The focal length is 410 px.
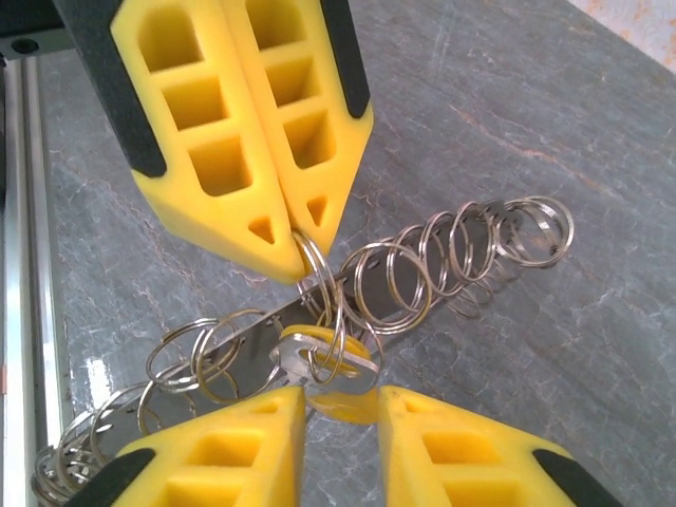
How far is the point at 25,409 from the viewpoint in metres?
0.25

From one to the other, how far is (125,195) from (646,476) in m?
0.42

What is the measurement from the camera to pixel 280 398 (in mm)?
82

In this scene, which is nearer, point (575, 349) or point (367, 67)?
point (575, 349)

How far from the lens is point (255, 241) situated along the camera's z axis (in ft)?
0.28

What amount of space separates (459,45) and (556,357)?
0.40 meters

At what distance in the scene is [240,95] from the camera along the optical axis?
79 millimetres

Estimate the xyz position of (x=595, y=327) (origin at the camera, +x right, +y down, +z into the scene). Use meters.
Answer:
(0.186, 0.057, 0.302)

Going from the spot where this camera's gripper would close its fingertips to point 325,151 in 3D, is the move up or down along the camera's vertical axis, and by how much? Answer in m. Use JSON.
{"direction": "up", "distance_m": 0.058}

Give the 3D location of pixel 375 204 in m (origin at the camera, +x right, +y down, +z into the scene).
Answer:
(0.028, -0.039, 0.355)

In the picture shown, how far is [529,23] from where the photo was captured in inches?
22.18

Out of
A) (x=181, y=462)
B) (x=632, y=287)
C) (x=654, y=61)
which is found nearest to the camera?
(x=181, y=462)

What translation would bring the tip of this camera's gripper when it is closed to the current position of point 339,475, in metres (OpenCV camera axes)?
(-0.002, 0.094, 0.142)

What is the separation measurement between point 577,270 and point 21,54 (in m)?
0.36

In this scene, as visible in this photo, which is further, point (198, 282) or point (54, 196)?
point (54, 196)

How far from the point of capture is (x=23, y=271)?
0.975 feet

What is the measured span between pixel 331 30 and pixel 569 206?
1.152 feet

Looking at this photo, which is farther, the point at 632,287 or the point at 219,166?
the point at 632,287

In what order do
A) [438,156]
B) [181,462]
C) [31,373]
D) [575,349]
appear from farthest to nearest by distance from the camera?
[438,156], [575,349], [31,373], [181,462]

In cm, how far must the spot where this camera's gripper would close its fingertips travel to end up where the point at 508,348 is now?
22.9

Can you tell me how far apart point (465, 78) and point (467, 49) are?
0.07 m

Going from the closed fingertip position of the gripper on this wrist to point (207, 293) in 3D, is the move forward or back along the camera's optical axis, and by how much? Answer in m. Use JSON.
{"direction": "forward", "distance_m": 0.203}

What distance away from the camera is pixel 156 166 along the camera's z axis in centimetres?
7.6

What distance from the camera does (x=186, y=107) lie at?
80 mm

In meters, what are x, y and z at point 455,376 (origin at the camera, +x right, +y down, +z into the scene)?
(0.075, 0.084, 0.274)

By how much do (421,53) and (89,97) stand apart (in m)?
0.37

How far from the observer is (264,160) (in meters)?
0.08
